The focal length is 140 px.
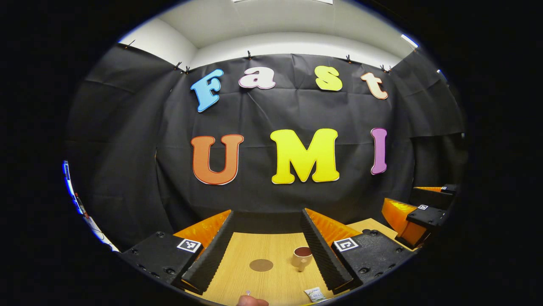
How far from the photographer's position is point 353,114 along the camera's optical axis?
61.5 cm

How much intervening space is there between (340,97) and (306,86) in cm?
21.1

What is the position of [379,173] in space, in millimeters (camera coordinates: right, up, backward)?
(633, -123, -590)

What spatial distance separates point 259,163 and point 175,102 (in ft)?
2.280

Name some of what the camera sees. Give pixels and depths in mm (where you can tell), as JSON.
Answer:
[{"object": "cup", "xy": [302, 256]}, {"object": "toothpaste", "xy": [314, 294]}, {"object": "coaster", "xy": [261, 265]}, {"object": "tabletop", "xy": [271, 248], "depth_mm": 441}]

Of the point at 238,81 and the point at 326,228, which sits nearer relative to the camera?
the point at 326,228

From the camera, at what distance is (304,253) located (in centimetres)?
32.2

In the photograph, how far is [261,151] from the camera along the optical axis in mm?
600

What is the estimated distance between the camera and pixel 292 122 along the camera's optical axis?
24.43 inches

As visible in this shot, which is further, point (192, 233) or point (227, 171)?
point (227, 171)

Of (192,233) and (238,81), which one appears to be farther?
(238,81)

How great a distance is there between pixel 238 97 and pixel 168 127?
0.459 metres

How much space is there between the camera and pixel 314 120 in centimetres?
62.5

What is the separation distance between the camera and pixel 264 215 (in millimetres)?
576

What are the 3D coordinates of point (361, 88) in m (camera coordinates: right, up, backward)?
(0.598, 0.495, -0.638)

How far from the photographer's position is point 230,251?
39.5 centimetres

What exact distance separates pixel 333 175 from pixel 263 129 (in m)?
0.415

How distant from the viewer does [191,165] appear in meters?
0.592
